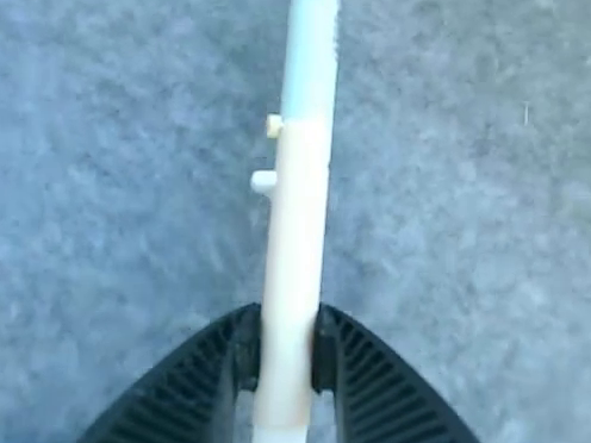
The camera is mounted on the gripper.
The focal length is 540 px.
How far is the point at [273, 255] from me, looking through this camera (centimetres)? 12.6 cm, roughly.
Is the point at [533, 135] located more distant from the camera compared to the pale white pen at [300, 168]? Yep
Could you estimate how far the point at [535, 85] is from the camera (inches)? The depth is 6.4 in.
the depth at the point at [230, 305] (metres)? The camera is 0.151 m from the point at [230, 305].
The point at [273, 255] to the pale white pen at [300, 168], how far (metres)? About 0.021 m apart.
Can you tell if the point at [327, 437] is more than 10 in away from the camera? Nope
